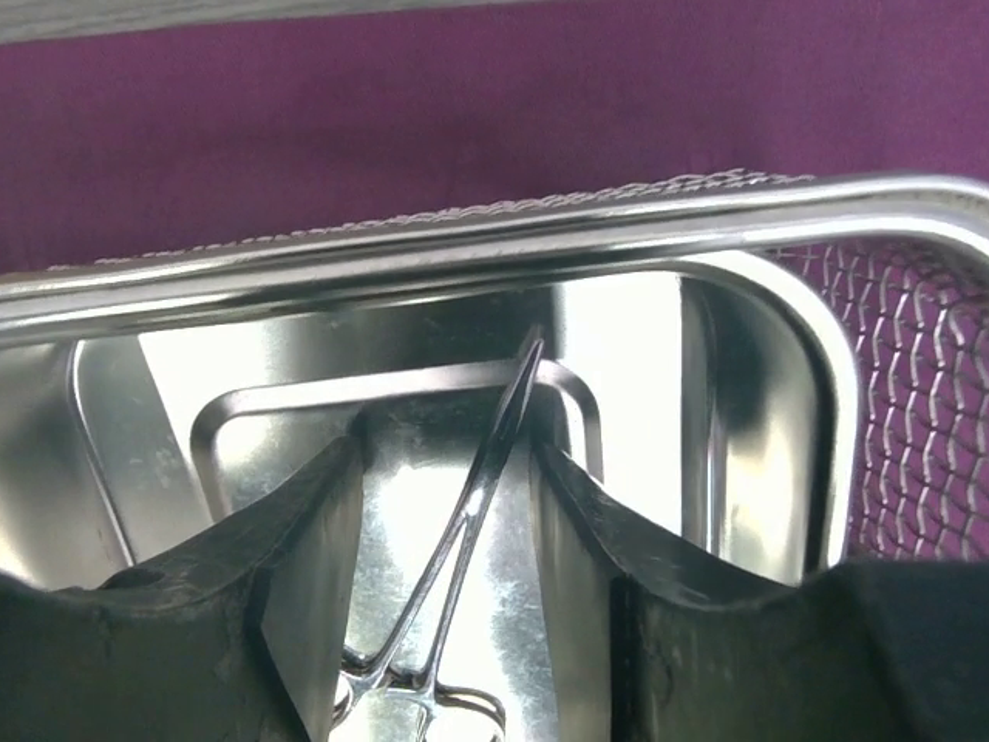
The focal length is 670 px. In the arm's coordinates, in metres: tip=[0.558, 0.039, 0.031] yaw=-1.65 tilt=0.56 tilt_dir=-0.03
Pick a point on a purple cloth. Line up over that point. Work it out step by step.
Purple cloth: pixel (25, 155)
Going straight down, the gripper lands at: (444, 452)
Error right in the image ≈ -0.088 m
Error up in the image ≈ 0.066 m
Image right, in the arm's axes = (cos(yaw), sin(yaw)) = (cos(-1.65), sin(-1.65)) = (-0.079, -0.997)
Image up, in the arm's axes = (-sin(yaw), cos(yaw)) = (0.997, -0.079)
Move = error right × image right + error up × image up = -0.088 × (-0.079, -0.997) + 0.066 × (0.997, -0.079) = (0.073, 0.083) m
Target = tip + move = (0.558, 0.039) + (0.073, 0.083) = (0.631, 0.122) m
Distance to move = √(0.073² + 0.083²) = 0.111 m
Already lined up (within 0.02 m)? 0.111 ≥ 0.02, so no
